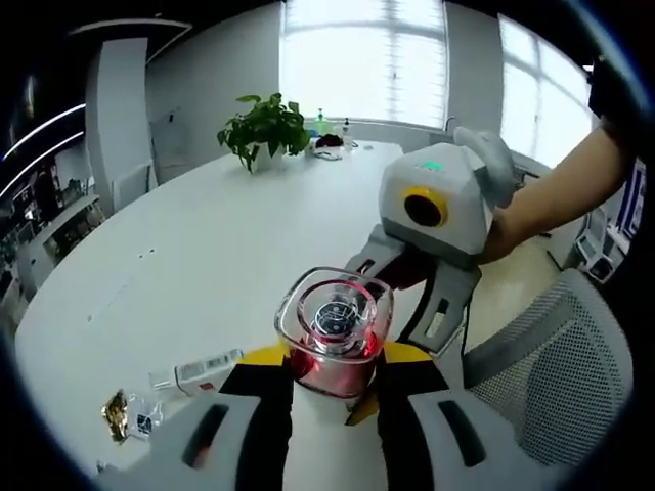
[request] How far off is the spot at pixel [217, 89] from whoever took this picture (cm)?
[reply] Looks like 187.2 cm.
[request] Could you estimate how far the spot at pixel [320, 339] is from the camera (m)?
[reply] Maybe 0.066 m.
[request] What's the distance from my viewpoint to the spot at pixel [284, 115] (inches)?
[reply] About 29.2 in.
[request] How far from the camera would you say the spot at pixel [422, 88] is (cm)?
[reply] Roughly 163.5 cm from the viewpoint.
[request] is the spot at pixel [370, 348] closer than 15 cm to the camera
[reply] yes
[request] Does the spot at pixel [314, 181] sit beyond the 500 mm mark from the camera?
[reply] yes
